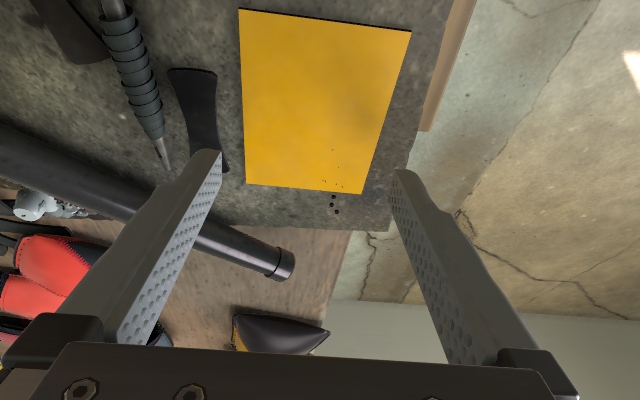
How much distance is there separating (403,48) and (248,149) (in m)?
0.094

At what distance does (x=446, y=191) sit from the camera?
4.132 feet

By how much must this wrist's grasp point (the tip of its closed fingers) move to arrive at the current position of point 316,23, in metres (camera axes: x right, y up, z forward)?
(0.004, 0.060, -0.021)

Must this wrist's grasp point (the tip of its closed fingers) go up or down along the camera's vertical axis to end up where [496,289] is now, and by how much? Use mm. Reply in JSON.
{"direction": "down", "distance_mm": 35}

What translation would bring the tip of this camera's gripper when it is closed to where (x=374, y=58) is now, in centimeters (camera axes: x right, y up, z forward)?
(2.9, 5.0, -1.1)

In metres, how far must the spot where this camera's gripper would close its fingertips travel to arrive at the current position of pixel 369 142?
0.045

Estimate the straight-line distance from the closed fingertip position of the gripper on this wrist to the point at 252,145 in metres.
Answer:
0.045

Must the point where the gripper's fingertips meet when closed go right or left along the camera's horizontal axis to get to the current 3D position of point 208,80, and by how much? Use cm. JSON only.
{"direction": "left", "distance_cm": 4.5}

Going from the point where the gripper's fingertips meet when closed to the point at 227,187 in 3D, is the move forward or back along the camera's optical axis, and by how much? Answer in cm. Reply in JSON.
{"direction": "forward", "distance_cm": 5.6}

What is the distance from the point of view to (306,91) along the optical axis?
0.170 m

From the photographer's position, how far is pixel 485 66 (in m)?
0.910

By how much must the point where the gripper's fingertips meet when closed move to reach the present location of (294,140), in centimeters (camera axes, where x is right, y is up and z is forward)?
(-0.8, 2.0, 2.4)

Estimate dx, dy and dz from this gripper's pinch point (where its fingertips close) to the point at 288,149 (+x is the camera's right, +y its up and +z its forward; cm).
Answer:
(-1.1, 1.6, 2.9)

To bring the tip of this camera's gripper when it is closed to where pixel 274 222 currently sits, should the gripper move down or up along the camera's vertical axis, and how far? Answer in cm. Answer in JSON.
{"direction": "down", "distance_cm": 2.6}

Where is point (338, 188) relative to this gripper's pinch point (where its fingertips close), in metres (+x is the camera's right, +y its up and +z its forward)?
(0.017, -0.004, 0.052)

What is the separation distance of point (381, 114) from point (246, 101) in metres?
0.066

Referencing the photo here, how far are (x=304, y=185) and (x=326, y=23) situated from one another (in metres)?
0.096

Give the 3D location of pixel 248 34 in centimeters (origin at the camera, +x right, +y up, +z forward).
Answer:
(-3.0, 6.8, 15.0)

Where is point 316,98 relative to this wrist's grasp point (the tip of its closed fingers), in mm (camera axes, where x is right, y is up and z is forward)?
(4, 37, 5)

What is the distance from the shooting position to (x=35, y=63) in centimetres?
16.4
